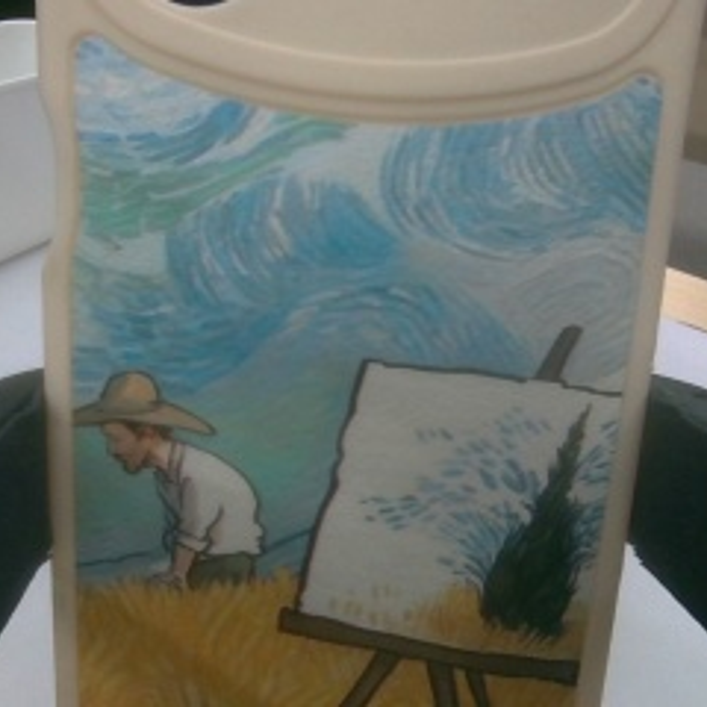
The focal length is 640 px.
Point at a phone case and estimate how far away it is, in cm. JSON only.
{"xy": [354, 269], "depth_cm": 6.9}
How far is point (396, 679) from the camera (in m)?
0.081
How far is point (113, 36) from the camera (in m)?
0.065
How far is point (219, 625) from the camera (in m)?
0.080
